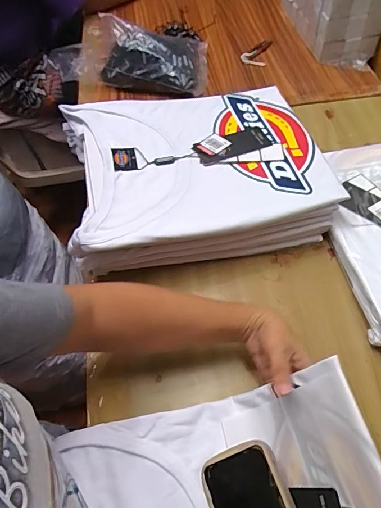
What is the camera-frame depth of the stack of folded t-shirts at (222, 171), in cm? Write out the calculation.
Edge pixels: (82, 217), (348, 194)
Actual span across the view ≈ 39.7 cm
Apparent span = √((348 - 82)² + (217 - 194)²) = 267 px
Focal length ≈ 380 px
Depth = focal length × actual span / apparent span = 380 × 39.7 / 267 = 56.5 cm
